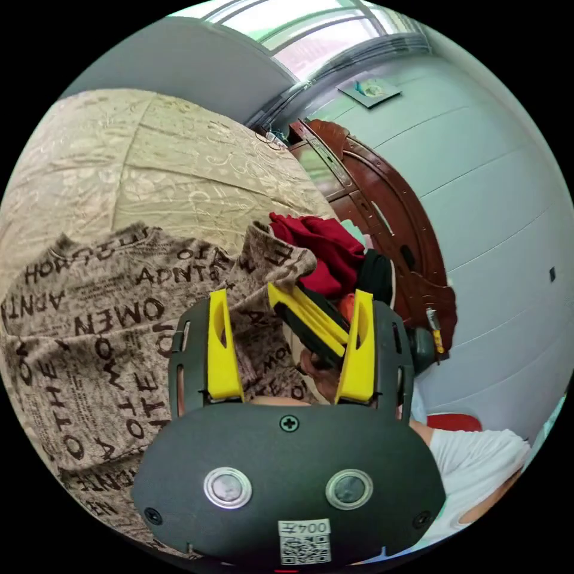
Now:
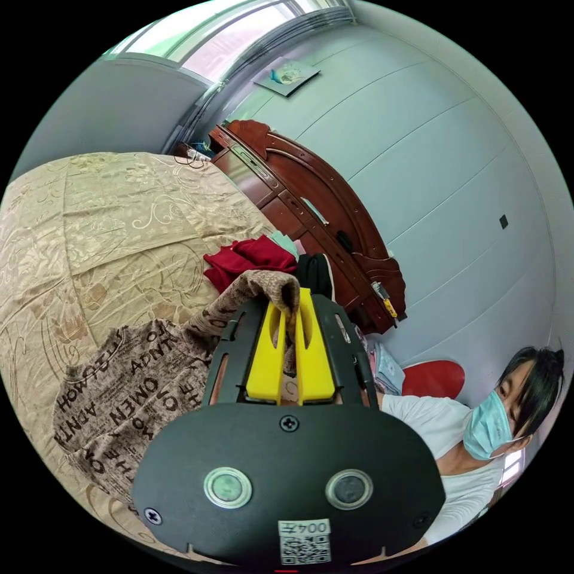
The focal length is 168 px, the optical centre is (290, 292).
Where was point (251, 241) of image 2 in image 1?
[320, 219]
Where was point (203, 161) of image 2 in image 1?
[280, 146]
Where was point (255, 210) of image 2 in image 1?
[323, 201]
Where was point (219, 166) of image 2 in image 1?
[294, 155]
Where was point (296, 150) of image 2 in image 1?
[373, 158]
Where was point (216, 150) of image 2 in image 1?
[294, 142]
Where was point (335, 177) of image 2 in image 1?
[407, 193]
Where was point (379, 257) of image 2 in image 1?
[438, 283]
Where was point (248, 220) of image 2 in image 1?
[315, 207]
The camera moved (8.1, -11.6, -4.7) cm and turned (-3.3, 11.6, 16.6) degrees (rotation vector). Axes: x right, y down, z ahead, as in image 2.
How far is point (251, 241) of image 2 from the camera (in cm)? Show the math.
In image 1: (320, 219)
Lens distortion: small
Corrected for the turn = (320, 219) rotated by (3.3, -11.6, -16.6) degrees = (262, 207)
Disparity in y = 207 - 241 = -34 px
Pixels from centre = 207 - 292 = -85 px
Depth = (focal length * move down - pixels from centre * move ahead) / disparity = (168 * (-11.6) - (-85) * (-4.7)) / (-34) = (-1948.8 - 399.5) / (-34) = -2348.3 / (-34) = 69.1 cm
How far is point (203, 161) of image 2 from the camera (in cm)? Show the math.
In image 1: (280, 146)
Lens distortion: too large to triangulate
Depth ~ 107.4 cm
